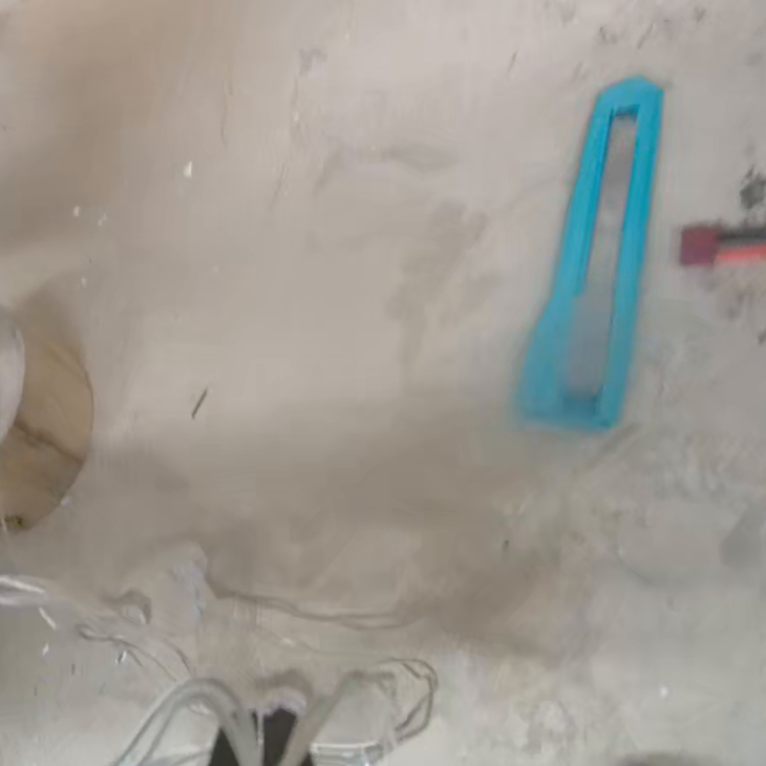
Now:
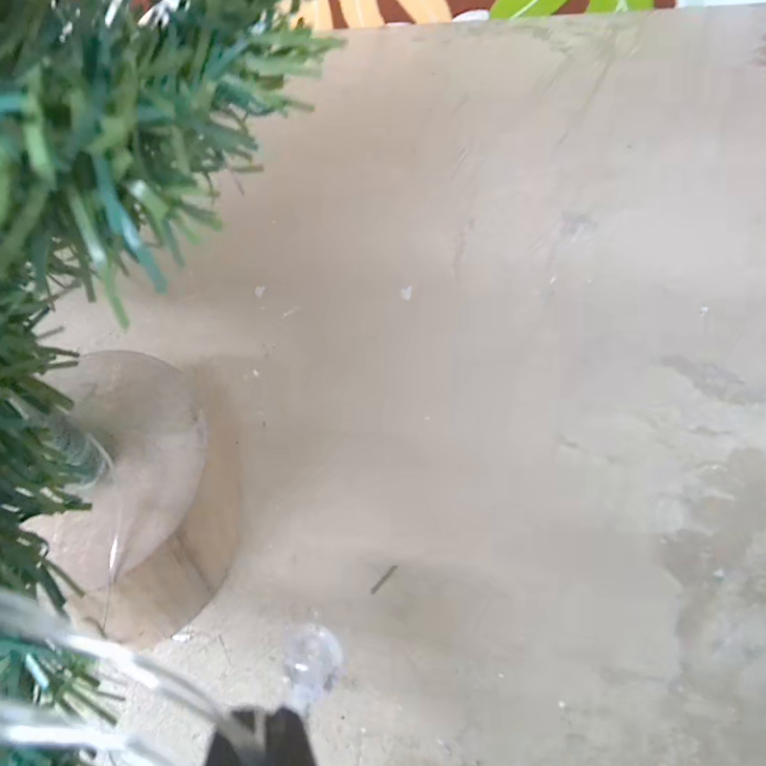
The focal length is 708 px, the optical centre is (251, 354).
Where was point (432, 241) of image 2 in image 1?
[202, 117]
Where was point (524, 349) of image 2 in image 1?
[280, 185]
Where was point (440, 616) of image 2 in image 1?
[240, 415]
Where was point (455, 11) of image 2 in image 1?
out of view
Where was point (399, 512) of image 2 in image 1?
[203, 350]
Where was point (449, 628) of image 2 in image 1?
[248, 421]
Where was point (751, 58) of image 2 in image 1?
out of view
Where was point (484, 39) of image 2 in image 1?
out of view
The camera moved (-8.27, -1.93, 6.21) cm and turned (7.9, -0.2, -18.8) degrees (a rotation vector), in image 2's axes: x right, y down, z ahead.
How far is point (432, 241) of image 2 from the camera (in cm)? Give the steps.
Match in image 1: (202, 117)
Lens distortion: small, but non-square pixels can throw off triangulation
Depth ≈ 34.6 cm
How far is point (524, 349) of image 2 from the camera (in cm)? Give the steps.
Match in image 1: (280, 185)
Lens distortion: small, but non-square pixels can throw off triangulation
Depth ≈ 29.7 cm
